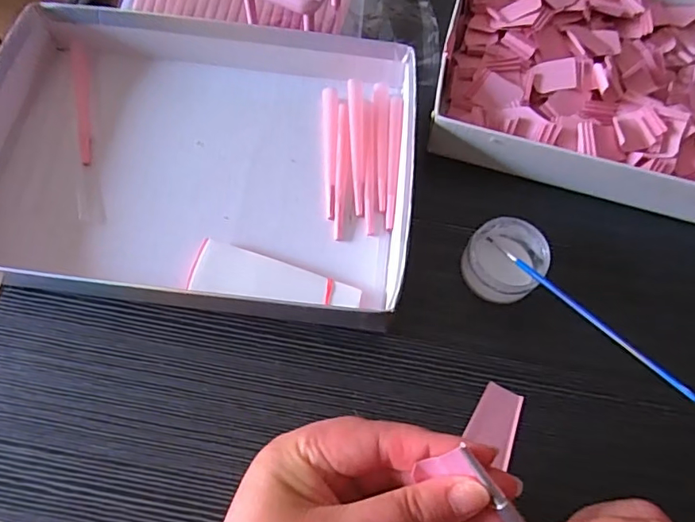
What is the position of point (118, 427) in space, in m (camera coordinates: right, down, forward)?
(-0.136, 0.099, 0.302)

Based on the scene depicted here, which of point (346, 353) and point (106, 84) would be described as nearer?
point (346, 353)

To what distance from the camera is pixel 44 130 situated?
37.8 cm

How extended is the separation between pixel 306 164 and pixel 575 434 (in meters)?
0.255

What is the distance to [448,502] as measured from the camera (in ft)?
0.666

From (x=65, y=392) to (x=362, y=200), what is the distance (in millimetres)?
228

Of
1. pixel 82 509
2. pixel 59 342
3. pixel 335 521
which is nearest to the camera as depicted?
pixel 335 521

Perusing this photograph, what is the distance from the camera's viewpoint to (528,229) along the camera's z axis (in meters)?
0.341

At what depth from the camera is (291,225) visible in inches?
14.16

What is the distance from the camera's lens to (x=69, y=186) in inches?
14.17

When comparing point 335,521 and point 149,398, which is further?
point 149,398

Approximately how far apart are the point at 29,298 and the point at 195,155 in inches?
5.80

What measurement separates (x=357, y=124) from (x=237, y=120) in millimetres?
93

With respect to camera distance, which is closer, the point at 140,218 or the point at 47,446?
the point at 47,446

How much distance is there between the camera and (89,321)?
0.327 meters

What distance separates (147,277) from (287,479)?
18.2cm

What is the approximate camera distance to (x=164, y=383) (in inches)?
12.38

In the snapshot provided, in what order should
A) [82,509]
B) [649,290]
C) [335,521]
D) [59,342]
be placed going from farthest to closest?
[649,290], [59,342], [82,509], [335,521]

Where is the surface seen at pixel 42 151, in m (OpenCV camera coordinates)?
(-0.224, -0.080, 0.371)

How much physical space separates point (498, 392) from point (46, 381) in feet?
0.917

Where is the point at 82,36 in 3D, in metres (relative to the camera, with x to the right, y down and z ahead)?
(-0.209, -0.176, 0.399)

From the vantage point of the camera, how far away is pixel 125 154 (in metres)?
0.376

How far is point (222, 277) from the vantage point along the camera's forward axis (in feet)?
1.085
